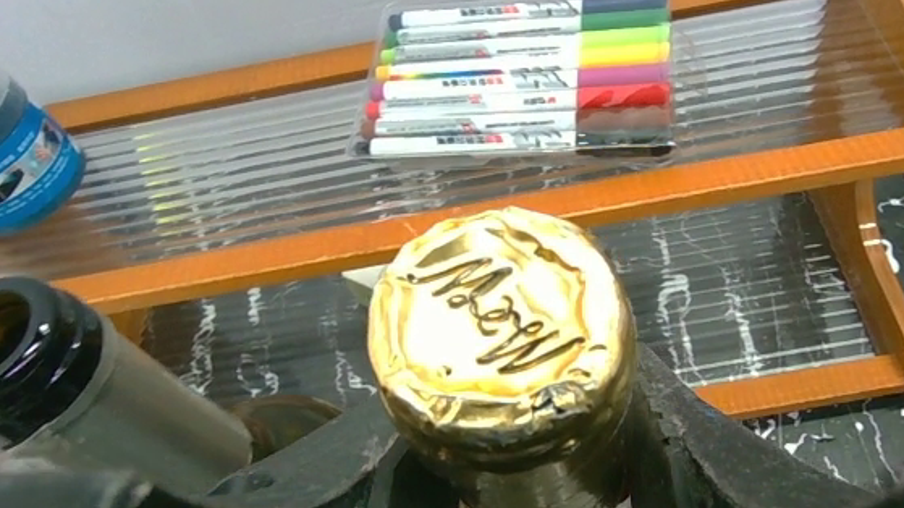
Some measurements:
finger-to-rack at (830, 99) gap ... 227 millimeters
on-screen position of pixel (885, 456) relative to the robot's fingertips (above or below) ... below
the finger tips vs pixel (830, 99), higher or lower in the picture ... lower
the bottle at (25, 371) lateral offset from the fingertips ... 94 millimeters to the left
